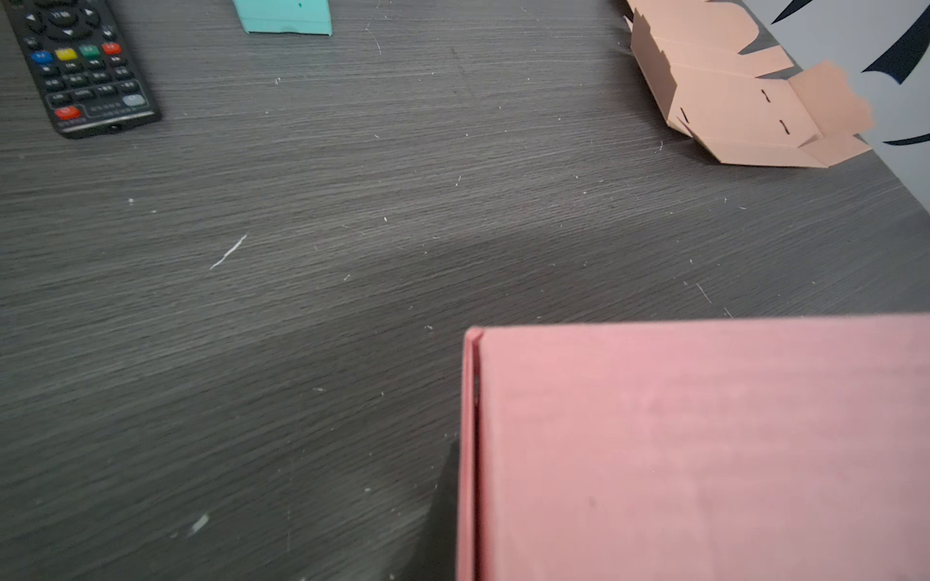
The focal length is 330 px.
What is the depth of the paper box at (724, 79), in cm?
33.5
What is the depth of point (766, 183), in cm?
31.6
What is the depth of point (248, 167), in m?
0.195
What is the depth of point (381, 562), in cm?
14.1
